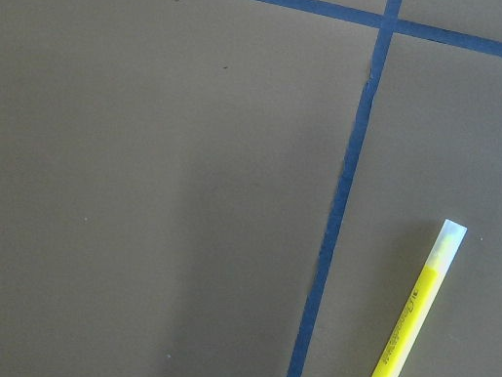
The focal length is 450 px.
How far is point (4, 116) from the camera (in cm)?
35.3
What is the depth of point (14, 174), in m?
0.351
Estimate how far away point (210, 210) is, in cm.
33.7
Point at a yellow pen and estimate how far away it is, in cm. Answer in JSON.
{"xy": [416, 321], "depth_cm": 31.2}
